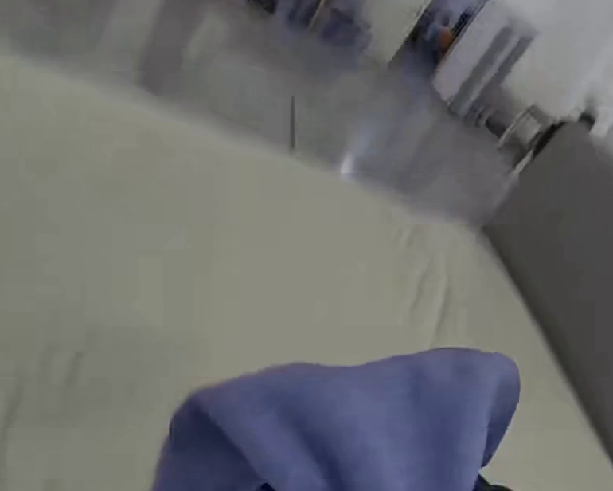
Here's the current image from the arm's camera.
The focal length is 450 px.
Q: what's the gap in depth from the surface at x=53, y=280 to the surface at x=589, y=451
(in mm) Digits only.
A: 229
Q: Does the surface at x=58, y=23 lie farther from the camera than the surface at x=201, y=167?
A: yes
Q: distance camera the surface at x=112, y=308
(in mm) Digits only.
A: 605
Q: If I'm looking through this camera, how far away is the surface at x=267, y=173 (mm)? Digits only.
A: 1106
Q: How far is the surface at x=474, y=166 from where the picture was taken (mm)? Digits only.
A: 4788
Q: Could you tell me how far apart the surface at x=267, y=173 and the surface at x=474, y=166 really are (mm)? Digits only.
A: 4234
